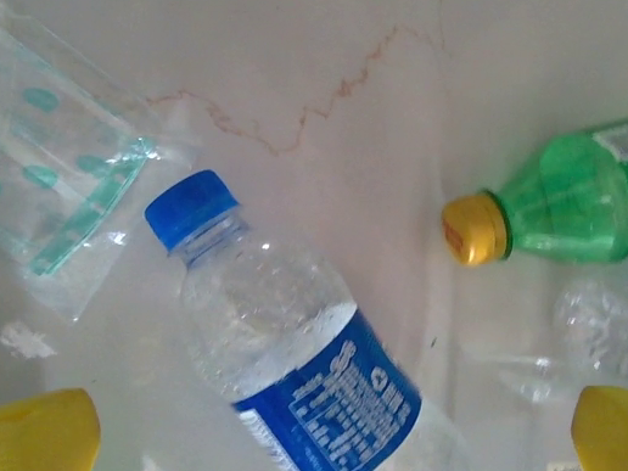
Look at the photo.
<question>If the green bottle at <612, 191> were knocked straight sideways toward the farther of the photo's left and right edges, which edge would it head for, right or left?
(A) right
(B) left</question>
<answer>(B) left</answer>
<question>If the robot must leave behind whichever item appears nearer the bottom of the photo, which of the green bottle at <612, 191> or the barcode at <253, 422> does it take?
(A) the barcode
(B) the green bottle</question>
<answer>(B) the green bottle</answer>
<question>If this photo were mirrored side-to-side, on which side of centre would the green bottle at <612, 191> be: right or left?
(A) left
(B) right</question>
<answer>(A) left</answer>
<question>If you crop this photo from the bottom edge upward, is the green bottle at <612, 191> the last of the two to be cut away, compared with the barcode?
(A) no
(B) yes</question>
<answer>(B) yes</answer>
